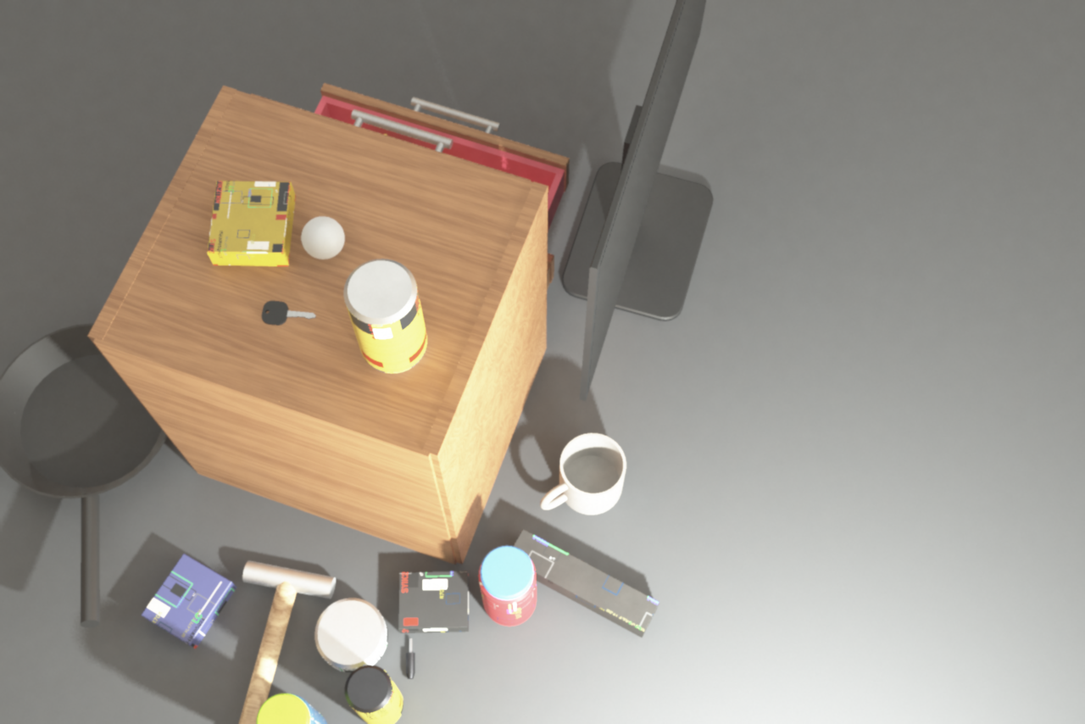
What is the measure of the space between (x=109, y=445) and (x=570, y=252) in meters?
0.663

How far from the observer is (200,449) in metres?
1.529

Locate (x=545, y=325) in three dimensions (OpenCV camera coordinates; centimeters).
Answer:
(0.4, -4.7, 164.9)

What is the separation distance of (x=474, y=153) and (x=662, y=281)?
1.089 ft

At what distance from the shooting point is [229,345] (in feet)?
4.154

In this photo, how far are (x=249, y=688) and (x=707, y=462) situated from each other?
63.4 cm

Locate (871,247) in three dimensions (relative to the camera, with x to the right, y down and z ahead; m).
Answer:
(0.458, -0.160, 1.787)

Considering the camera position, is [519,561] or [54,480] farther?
[54,480]

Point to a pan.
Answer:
(74, 435)

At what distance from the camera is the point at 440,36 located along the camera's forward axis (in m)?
1.925

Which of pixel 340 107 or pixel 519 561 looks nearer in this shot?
pixel 519 561

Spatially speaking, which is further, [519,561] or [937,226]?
[937,226]

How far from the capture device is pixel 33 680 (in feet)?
5.102

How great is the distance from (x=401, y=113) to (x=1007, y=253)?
0.858 m

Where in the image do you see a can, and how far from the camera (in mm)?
(351,634), 1542 mm

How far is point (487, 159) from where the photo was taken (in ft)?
5.225

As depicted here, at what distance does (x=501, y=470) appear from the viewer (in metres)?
1.660

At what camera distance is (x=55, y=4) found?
1.946 meters

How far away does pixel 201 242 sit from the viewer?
1311 mm
